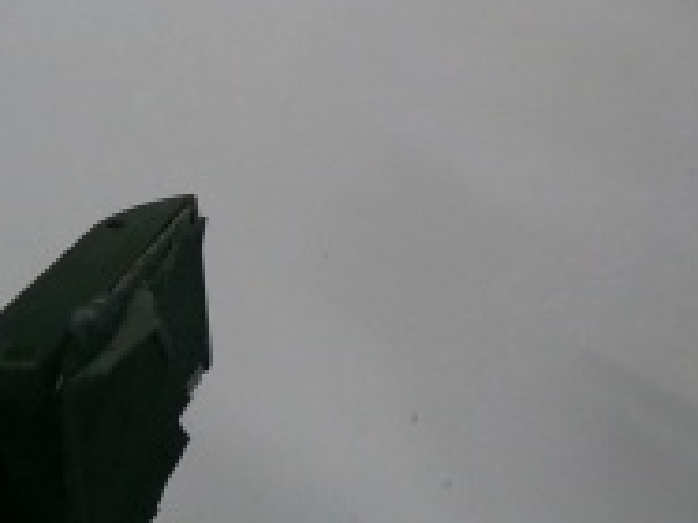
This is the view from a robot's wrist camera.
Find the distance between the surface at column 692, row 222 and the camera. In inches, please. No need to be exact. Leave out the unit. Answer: 6
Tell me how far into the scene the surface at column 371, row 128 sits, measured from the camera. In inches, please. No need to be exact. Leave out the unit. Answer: 8
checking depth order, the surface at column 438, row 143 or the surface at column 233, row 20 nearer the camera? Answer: surface at column 438, row 143
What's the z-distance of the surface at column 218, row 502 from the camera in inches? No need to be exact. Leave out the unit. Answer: 7
